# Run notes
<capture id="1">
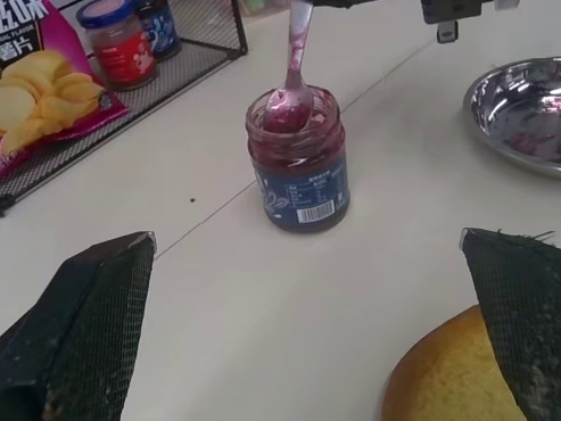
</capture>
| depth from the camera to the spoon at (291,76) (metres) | 0.26 |
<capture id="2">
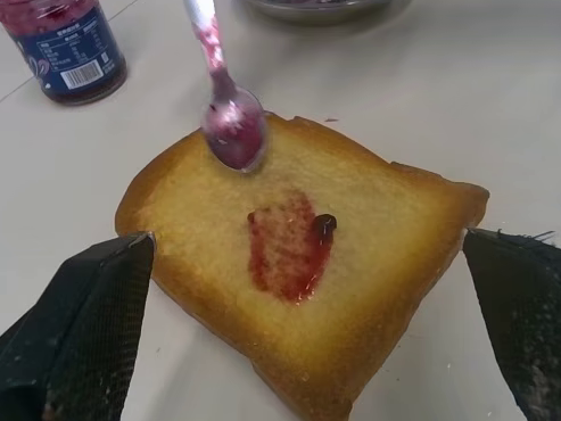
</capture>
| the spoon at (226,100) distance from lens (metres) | 0.19 |
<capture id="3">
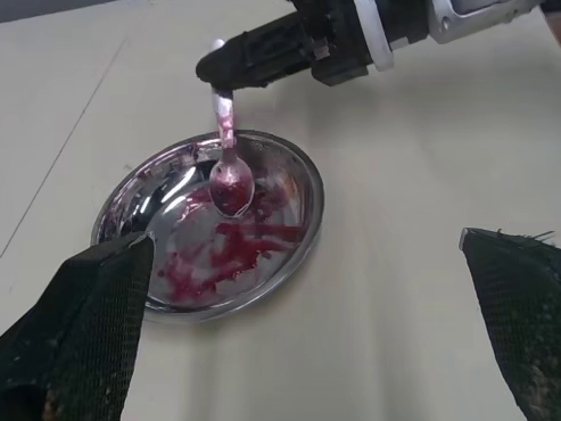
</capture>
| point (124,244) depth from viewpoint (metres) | 0.09 |
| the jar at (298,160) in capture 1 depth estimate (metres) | 0.26 |
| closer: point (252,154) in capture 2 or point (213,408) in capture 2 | point (213,408) in capture 2 |
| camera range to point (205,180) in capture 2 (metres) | 0.21 |
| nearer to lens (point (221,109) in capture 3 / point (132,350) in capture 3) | point (132,350) in capture 3 |
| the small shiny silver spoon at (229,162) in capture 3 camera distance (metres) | 0.29 |
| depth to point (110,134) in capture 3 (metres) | 0.38 |
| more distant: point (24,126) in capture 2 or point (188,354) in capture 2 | point (24,126) in capture 2 |
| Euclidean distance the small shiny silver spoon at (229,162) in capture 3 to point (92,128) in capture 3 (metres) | 0.18 |
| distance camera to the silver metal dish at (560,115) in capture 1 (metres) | 0.33 |
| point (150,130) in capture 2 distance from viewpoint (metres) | 0.27 |
